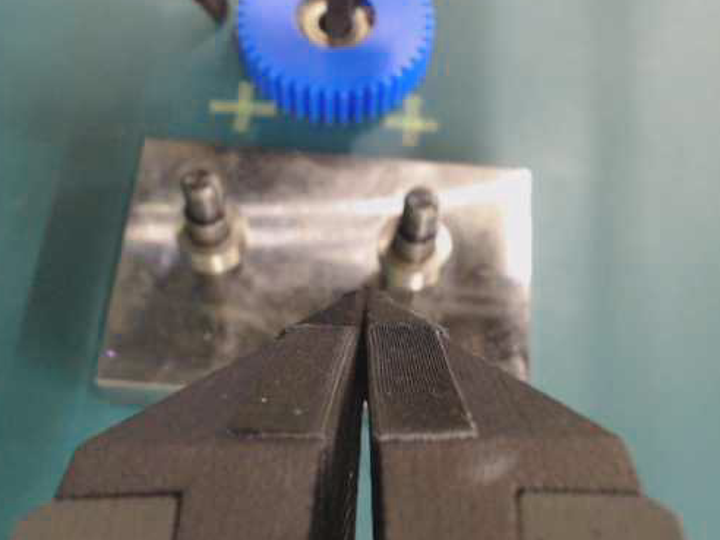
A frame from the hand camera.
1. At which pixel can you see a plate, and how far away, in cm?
<316, 185>, 34.7cm
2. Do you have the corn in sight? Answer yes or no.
no
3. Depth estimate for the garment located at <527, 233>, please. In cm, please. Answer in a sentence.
I'd need a view that shows the garment, and this one doesn't.
